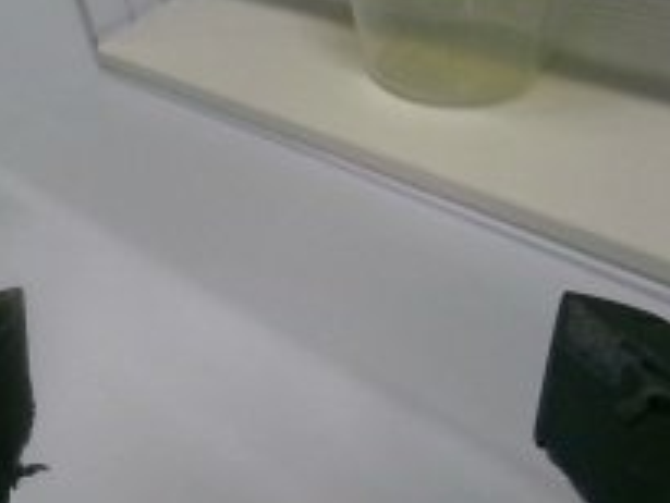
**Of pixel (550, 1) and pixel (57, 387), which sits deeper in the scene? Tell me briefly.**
Pixel (550, 1) sits farther back.

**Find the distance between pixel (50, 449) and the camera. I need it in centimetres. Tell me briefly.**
Roughly 21 centimeters.

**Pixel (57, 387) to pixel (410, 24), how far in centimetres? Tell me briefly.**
18 centimeters or so.

